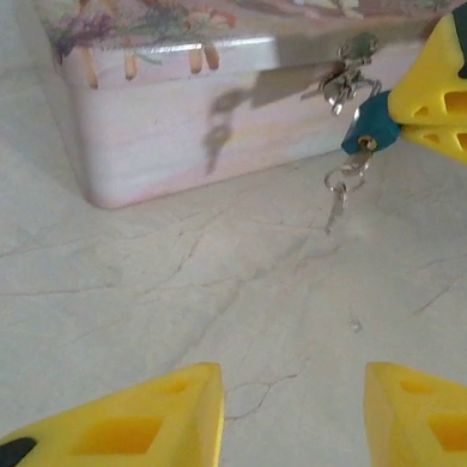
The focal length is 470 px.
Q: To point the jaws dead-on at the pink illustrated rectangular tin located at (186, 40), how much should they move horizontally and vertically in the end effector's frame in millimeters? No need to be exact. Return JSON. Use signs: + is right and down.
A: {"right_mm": -37, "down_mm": -53}
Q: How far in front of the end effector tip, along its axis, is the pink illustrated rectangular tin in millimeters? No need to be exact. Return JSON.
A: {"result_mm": 108}
